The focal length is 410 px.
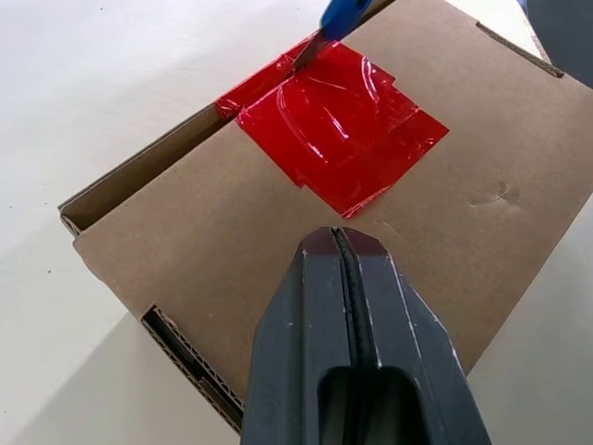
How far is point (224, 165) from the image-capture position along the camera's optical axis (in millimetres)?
114

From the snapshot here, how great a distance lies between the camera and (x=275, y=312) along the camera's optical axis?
0.222ft

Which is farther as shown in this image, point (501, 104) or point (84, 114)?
point (84, 114)

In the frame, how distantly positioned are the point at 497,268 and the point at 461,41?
0.087 metres

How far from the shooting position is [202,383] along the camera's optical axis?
0.091 metres

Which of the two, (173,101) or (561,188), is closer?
(561,188)

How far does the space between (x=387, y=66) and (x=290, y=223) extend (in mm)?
68

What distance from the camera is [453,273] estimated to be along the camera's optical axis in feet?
0.349

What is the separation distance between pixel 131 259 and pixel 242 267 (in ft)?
0.088

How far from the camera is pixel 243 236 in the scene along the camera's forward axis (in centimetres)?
10.5

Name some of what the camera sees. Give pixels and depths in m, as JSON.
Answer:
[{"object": "red tape", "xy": [333, 124], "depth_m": 0.124}]

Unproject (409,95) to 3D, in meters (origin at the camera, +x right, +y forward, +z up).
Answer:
(0.037, 0.132, 0.042)

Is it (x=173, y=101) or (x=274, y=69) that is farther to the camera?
(x=173, y=101)

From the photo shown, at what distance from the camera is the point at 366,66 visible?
0.446 ft

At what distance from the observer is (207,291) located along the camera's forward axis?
97 mm

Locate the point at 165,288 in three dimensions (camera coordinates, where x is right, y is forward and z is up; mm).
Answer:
(-31, 97, -16)

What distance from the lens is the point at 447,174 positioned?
0.392 feet

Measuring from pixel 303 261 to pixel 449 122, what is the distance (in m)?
0.080
